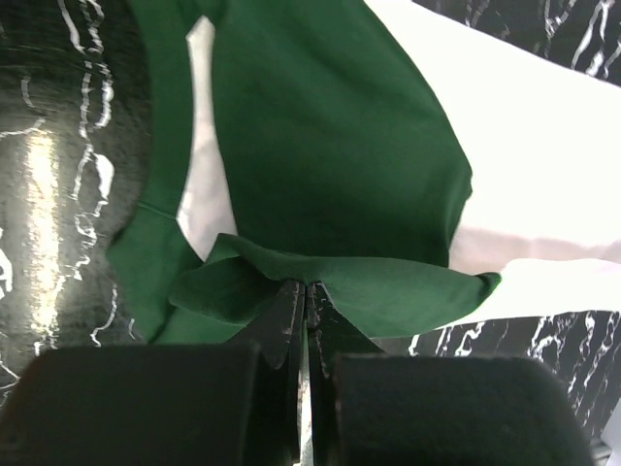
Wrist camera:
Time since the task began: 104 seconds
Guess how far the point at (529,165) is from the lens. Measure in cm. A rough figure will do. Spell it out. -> Thirty-five centimetres.
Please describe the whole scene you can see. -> A dark gripper reaches in from the bottom edge and meets a raised fold of dark green fabric. White or pale fabric lies beside the green, mostly on the right, with a narrow strip on the left. The fabric rests on a shiny black surface with white marble-like veins, which reflects a bright light on the left.
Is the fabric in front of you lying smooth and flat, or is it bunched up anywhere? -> Bunched up near the gripper
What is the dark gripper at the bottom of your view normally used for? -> It is used for grasping and moving objects.
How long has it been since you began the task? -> 104 seconds
